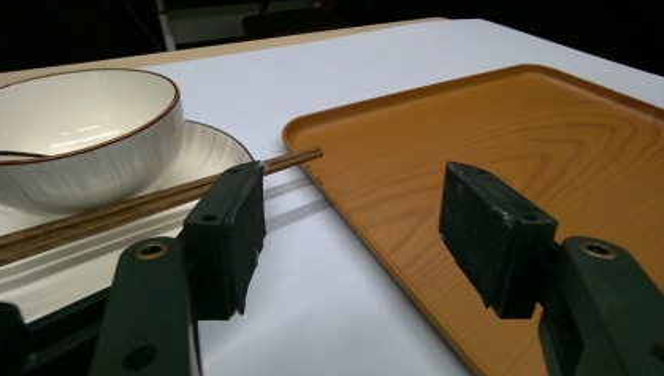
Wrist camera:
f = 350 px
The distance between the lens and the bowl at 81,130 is 23.1 centimetres.
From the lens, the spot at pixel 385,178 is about 26.5 centimetres away.
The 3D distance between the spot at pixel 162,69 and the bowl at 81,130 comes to 20.3 centimetres.
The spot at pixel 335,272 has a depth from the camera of 20.2 centimetres.
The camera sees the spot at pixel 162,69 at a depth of 40.4 centimetres.
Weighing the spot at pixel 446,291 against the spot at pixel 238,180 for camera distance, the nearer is the spot at pixel 238,180.
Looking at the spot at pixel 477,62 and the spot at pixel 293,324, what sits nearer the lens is the spot at pixel 293,324.
